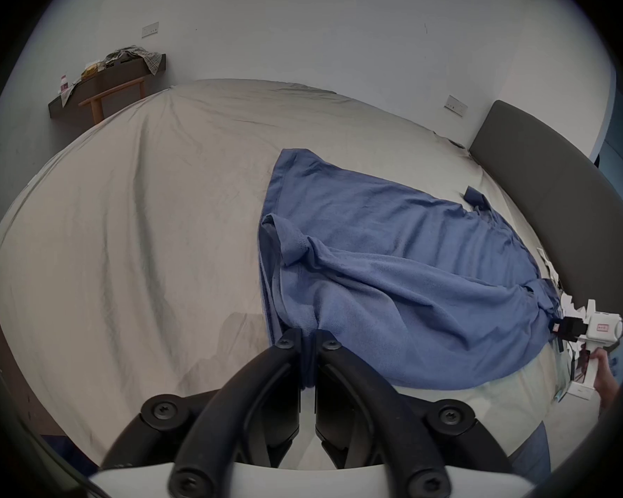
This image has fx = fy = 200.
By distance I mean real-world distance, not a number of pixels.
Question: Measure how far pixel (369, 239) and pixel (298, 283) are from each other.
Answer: Just about 10.5 centimeters.

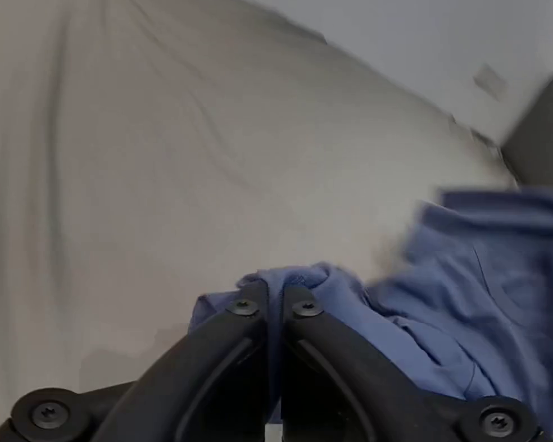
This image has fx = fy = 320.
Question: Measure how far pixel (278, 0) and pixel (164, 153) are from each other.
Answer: Just about 112.4 centimeters.

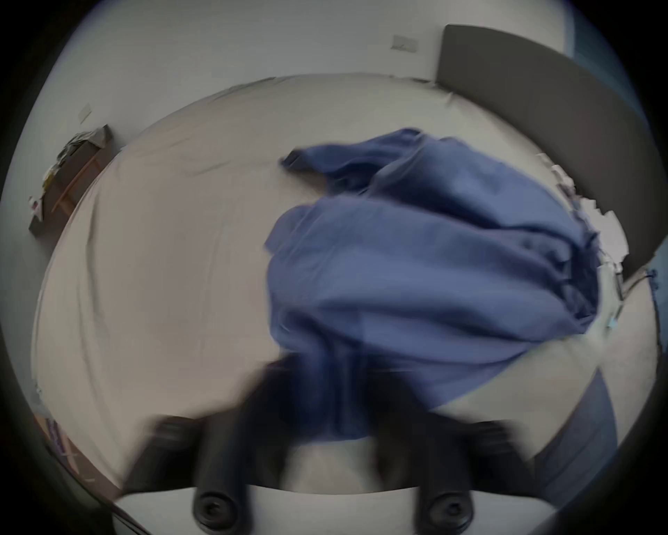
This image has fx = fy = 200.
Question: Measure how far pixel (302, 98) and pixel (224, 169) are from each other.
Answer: Just about 36.3 centimeters.

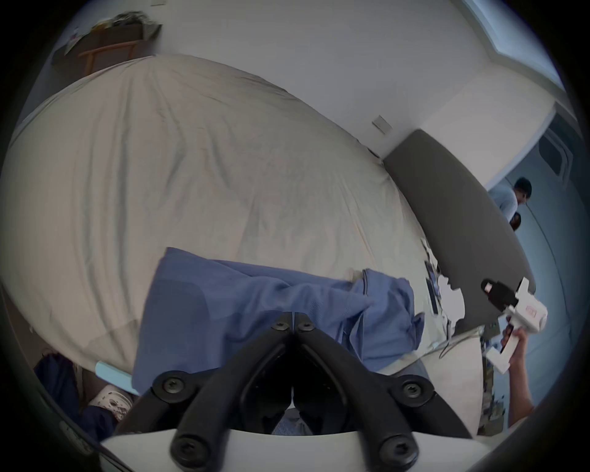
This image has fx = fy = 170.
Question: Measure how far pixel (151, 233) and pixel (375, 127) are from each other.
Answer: Just about 159.4 centimeters.

